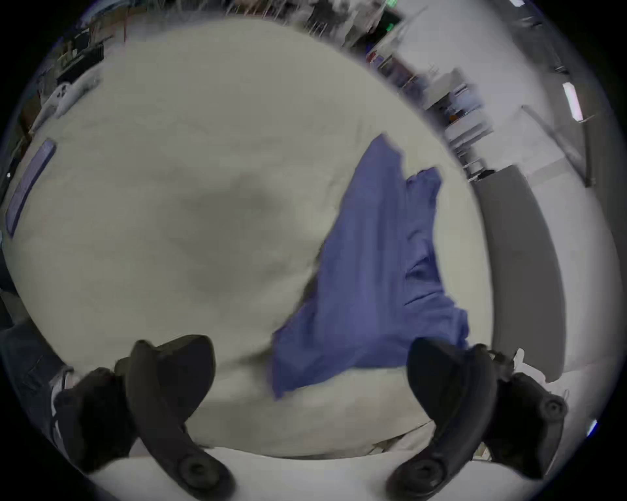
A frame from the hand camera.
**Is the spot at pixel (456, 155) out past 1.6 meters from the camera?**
Yes

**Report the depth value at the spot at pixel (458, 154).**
Around 4.42 meters.

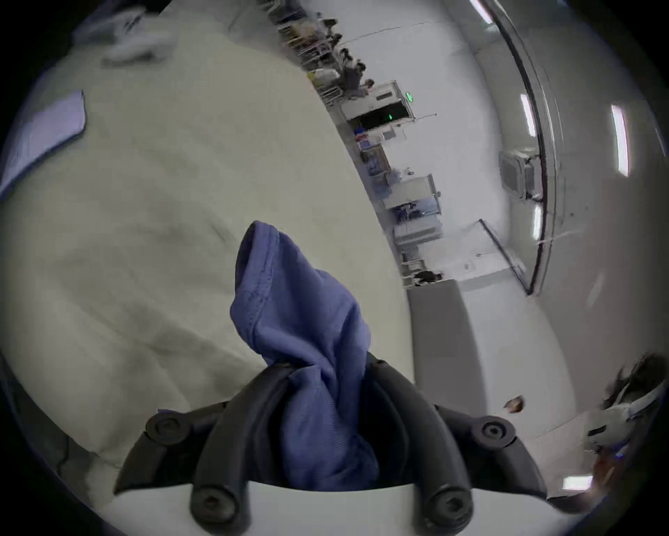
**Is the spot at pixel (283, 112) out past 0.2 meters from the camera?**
Yes

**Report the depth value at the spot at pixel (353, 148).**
Around 4.78 meters.

